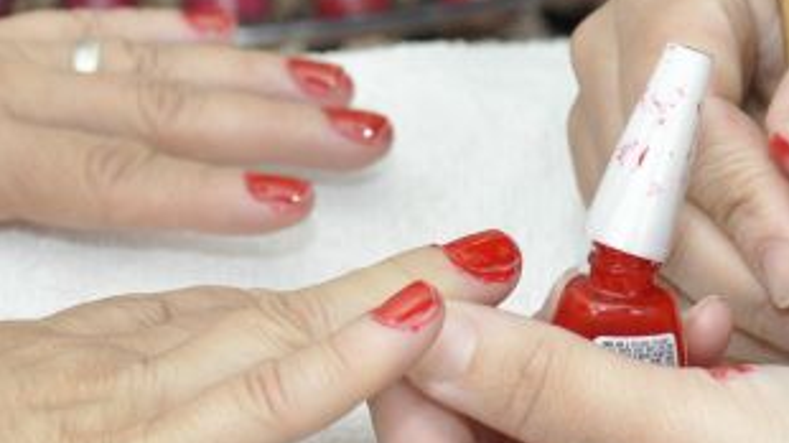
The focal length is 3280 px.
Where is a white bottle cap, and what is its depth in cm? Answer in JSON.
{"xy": [652, 161], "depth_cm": 56.7}
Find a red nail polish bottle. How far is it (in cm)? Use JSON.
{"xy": [635, 240], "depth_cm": 56.9}
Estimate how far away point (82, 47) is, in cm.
74.8
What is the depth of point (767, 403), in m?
0.54
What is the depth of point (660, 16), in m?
0.64
